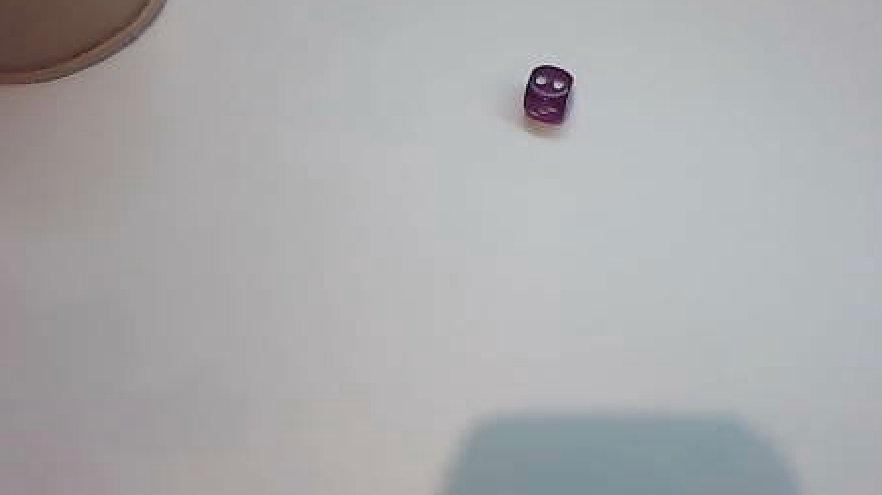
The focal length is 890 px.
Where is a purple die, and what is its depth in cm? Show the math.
Location: (549, 91)
Edges: (541, 120), (554, 66)
Apparent span = √((554 - 541)² + (120 - 66)²) = 56 px
Physical span ≈ 1.5 cm
Depth = focal length · physical span / apparent span = 890 · 1.5 / 56 = 23.8 cm
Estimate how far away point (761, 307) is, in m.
0.243
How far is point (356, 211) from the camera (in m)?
0.249
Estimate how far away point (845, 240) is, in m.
0.250
